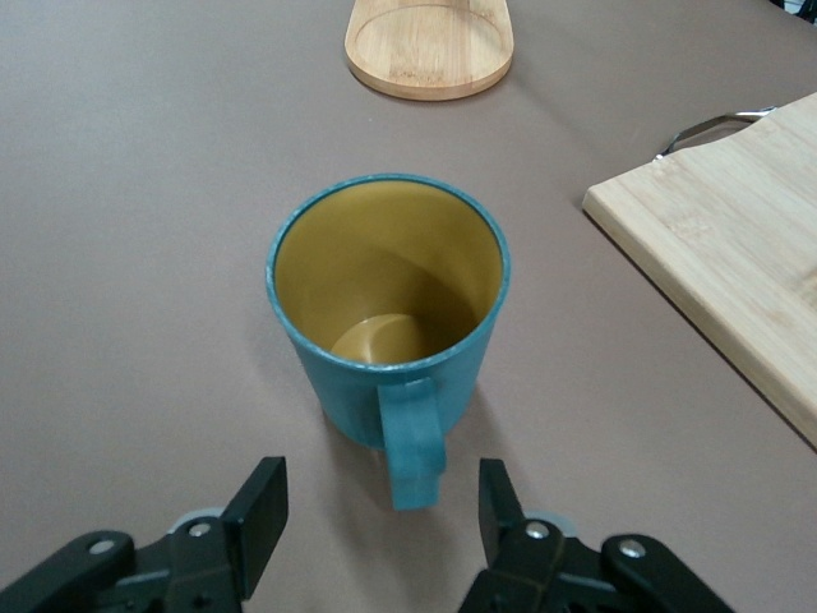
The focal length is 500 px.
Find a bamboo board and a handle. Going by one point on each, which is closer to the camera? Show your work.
Bamboo board: pixel (415, 50), depth ~ 39.5 cm
Handle: pixel (410, 418), depth ~ 15.1 cm
Depths: 15.1 < 39.5
Closer to the camera: handle
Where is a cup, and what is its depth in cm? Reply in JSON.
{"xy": [389, 264], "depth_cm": 23.3}
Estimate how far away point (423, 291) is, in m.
0.25
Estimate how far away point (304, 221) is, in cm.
18.4
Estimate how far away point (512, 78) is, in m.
0.39
